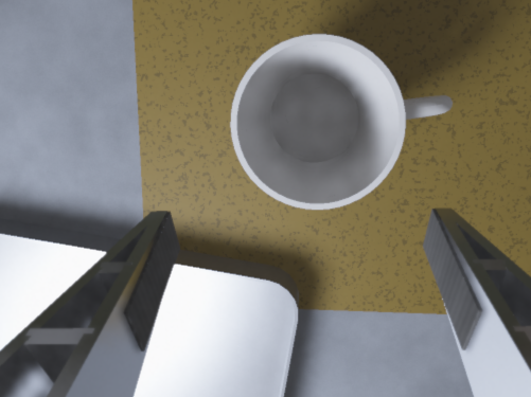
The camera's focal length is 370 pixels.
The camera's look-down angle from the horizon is 74°.
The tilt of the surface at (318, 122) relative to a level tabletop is 0°.
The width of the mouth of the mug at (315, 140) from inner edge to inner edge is 0.085 m.
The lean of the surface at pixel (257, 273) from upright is 1°.
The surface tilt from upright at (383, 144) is 4°.
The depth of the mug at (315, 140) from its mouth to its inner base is 0.095 m.
